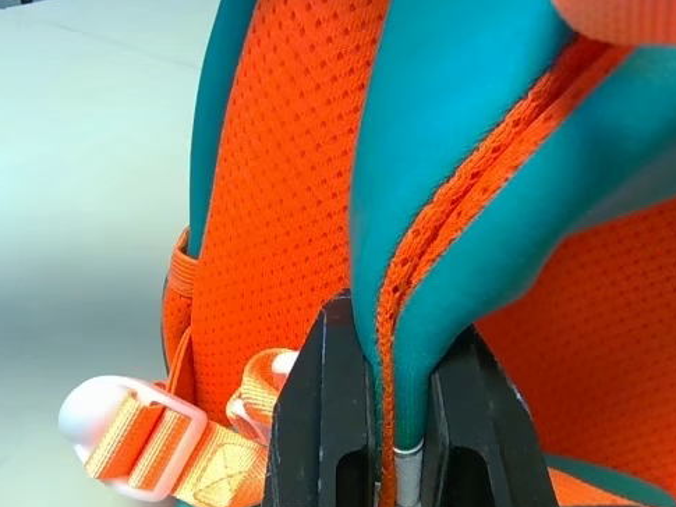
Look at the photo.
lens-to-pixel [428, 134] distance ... 3.1 inches
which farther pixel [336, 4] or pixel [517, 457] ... Pixel [336, 4]
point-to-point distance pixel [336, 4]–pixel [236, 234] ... 2.3 inches
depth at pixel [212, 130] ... 5.5 inches
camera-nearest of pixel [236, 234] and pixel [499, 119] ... Pixel [499, 119]
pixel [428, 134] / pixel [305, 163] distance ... 2.1 inches
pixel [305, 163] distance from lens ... 5.0 inches
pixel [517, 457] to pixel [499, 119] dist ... 1.9 inches
